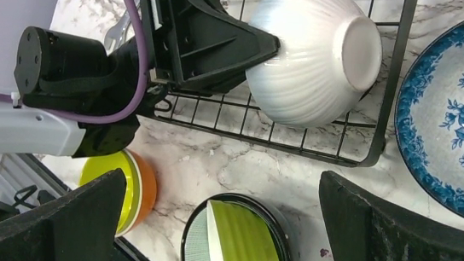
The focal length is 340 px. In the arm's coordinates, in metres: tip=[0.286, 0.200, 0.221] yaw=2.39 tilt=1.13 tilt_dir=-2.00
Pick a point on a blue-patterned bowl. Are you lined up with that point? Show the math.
Blue-patterned bowl: at (449, 111)
Going straight down, the gripper lands at: (348, 182)
Error right in the picture ≈ 0.088 m
Error up in the picture ≈ 0.045 m
Picture right, in the arm's axes = (cos(yaw), sin(yaw)) = (cos(2.39), sin(2.39)) = (-0.731, 0.683)
Picture up, in the arm's axes = (-sin(yaw), cos(yaw)) = (-0.683, -0.731)
Move = error right * picture right + error up * picture up = 0.088 * (-0.731, 0.683) + 0.045 * (-0.683, -0.731) = (-0.095, 0.027) m
New position = tip + move = (0.286, 0.200) + (-0.095, 0.027) = (0.191, 0.227) m
Length of the move = sqrt((-0.095)^2 + 0.027^2) = 0.099 m
Lined up (within 0.02 m)? 0.099 >= 0.02, so no
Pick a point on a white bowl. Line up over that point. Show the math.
White bowl: at (327, 61)
Going straight down, the gripper lands at: (348, 182)
Error right in the picture ≈ 0.020 m (measured in the arm's xy plane; from this camera angle, the point appears left of the landing spot)
Error up in the picture ≈ 0.082 m
Picture right, in the arm's axes = (cos(yaw), sin(yaw)) = (cos(2.39), sin(2.39)) = (-0.731, 0.683)
Picture up, in the arm's axes = (-sin(yaw), cos(yaw)) = (-0.683, -0.731)
Move = error right * picture right + error up * picture up = 0.020 * (-0.731, 0.683) + 0.082 * (-0.683, -0.731) = (-0.071, -0.046) m
New position = tip + move = (0.286, 0.200) + (-0.071, -0.046) = (0.215, 0.154) m
Length of the move = sqrt((-0.071)^2 + (-0.046)^2) = 0.085 m
Lined up before moving (within 0.02 m)? 0.085 >= 0.02, so no
